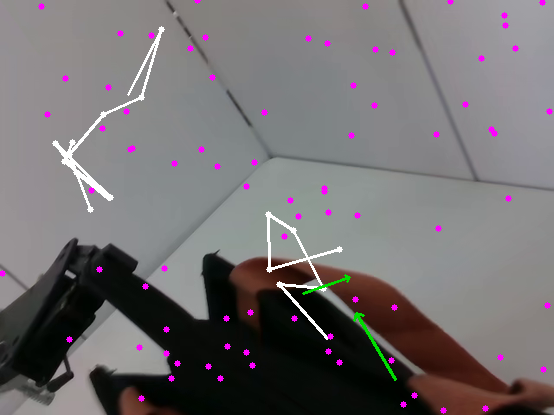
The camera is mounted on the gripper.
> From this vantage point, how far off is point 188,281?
0.716 m
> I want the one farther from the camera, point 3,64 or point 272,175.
point 272,175
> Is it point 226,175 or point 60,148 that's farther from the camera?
point 226,175
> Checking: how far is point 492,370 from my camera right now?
0.389 m
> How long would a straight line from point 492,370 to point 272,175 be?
0.500 m
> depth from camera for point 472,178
0.558 m
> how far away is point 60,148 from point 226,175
0.260 m
